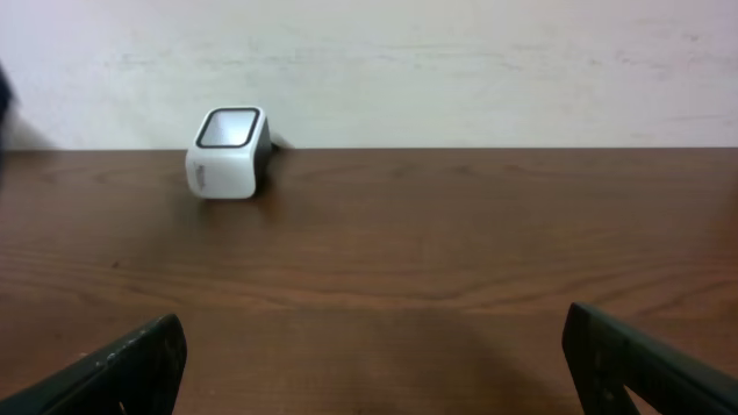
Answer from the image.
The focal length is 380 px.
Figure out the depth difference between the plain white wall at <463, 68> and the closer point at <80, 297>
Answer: approximately 7.7 in
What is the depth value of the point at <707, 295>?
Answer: approximately 12.6 in
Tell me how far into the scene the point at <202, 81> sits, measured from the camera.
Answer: approximately 22.4 in
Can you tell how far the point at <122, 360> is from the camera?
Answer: approximately 2.8 in
